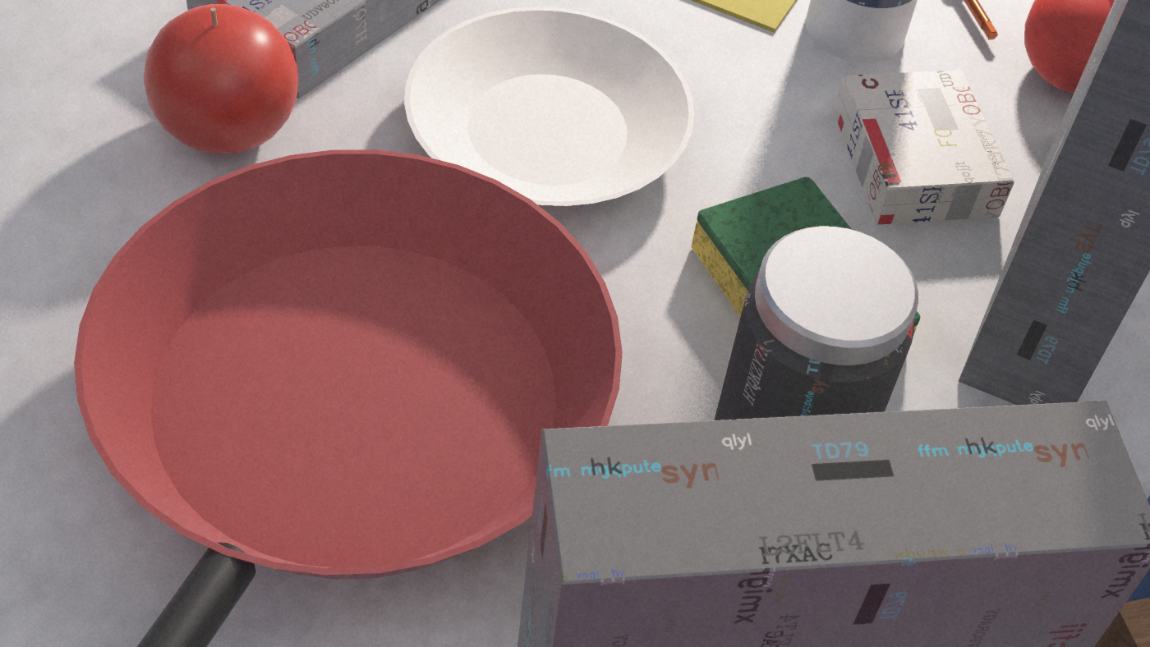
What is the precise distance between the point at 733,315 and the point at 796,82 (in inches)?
7.23

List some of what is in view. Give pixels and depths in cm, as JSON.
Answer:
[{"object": "box", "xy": [922, 147], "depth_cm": 82.9}, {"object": "pan", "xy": [339, 369], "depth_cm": 73.5}]

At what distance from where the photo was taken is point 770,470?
1.727 ft

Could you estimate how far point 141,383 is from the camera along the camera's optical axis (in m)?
0.712

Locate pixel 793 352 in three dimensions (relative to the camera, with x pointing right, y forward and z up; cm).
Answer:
(8.6, 61.5, -1.1)

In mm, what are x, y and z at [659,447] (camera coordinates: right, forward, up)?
(28, 529, -42)

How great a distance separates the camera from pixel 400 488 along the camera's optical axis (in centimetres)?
69.5

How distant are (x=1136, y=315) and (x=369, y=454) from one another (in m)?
0.398

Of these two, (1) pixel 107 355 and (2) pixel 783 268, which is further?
(1) pixel 107 355

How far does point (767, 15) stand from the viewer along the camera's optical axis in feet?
3.044

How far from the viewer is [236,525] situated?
2.219 feet

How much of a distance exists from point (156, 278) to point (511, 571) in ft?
0.716

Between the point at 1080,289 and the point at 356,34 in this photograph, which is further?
the point at 356,34

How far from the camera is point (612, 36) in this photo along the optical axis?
0.877m

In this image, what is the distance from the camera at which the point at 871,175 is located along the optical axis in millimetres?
830

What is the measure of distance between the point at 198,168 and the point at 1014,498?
470 mm

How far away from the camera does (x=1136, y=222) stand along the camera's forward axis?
652mm

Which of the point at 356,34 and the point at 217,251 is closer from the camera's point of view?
the point at 217,251
